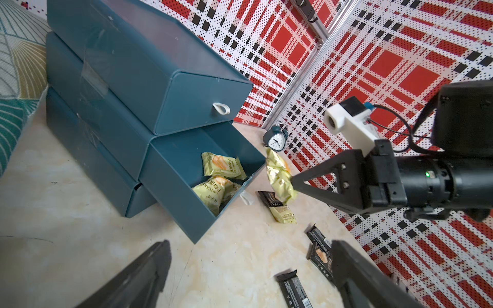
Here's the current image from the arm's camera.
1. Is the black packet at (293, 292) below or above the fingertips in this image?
In the image, the black packet at (293, 292) is below the fingertips.
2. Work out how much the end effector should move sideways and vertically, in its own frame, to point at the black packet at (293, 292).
Shift 8.0 centimeters right and 26.3 centimeters down.
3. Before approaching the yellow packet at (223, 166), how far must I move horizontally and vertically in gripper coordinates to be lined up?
Move 4.7 centimeters left and 7.7 centimeters down.
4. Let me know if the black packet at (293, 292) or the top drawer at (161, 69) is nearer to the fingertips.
the top drawer
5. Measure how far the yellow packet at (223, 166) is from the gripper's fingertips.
It's 22.9 centimeters.
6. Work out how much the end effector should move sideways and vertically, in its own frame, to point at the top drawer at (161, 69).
Go 7.9 centimeters left and 8.0 centimeters up.
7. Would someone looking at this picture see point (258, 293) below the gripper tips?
Yes.
